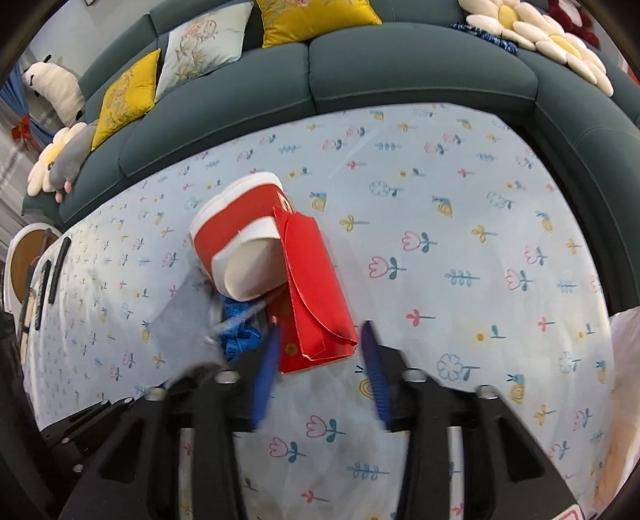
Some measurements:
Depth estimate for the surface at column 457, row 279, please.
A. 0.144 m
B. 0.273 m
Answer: A
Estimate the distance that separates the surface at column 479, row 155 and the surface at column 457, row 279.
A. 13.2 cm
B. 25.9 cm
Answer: A
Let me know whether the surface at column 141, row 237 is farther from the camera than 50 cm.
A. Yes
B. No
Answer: B
